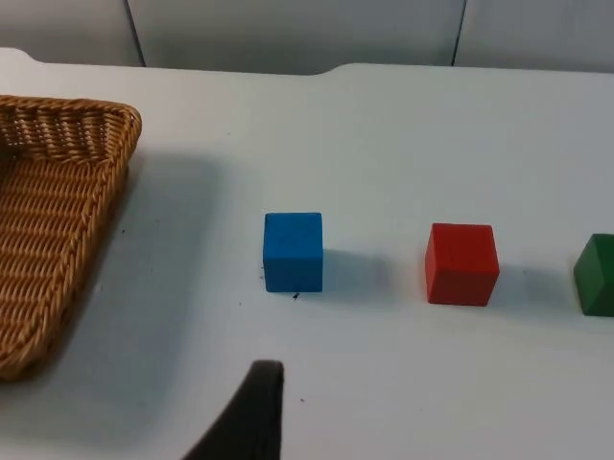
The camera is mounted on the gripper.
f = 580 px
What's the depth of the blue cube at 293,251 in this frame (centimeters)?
Somewhere near 47 centimeters.
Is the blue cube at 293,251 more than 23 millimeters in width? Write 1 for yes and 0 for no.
1
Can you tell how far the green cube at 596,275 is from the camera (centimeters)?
Maybe 47 centimeters.
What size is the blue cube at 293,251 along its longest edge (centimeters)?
Around 7 centimeters long.
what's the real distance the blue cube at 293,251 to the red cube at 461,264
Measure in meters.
About 0.13 meters, straight-line.
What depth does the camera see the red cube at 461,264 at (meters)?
It's roughly 0.46 meters from the lens.
